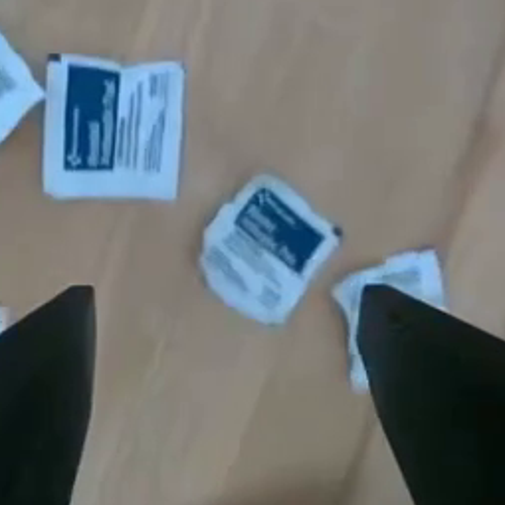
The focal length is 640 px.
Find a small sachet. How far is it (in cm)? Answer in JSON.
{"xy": [266, 246], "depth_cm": 23.8}
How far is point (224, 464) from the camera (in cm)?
24.1
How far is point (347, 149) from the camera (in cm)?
24.4
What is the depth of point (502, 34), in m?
0.256
